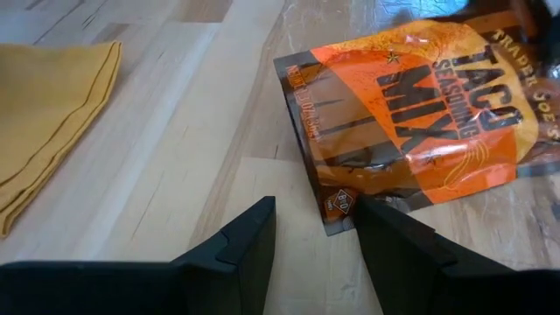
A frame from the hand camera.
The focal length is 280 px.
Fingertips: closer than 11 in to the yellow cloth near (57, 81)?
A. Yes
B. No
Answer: A
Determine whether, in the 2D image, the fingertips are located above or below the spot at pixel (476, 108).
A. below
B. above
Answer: A
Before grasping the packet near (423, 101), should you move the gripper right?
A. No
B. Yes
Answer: B
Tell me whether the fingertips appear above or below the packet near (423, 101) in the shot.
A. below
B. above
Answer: A
